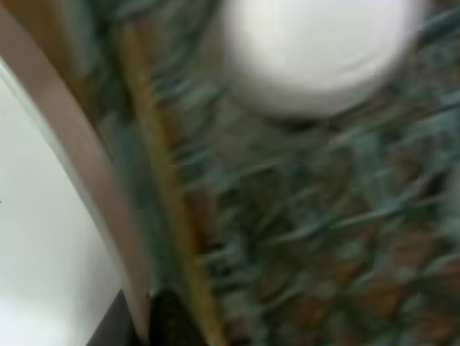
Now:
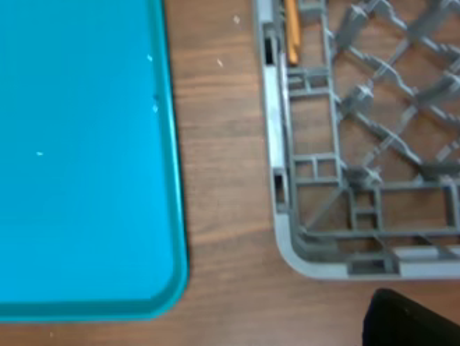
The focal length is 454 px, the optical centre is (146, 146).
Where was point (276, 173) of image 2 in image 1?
out of view
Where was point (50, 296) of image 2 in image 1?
out of view
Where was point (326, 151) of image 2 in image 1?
out of view
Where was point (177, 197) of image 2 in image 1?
out of view
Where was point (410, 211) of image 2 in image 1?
out of view
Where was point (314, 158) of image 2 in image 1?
out of view
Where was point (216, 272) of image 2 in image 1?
out of view
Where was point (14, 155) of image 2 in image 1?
out of view
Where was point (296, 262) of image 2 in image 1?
out of view
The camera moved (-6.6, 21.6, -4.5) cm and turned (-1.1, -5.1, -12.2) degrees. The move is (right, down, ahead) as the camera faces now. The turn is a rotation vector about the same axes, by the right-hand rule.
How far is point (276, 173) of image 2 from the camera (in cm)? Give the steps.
In image 1: out of view, so can't triangulate
Depth by eye ≈ 29.1 cm
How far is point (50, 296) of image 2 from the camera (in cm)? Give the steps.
In image 1: out of view, so can't triangulate
Depth by eye ≈ 43.6 cm
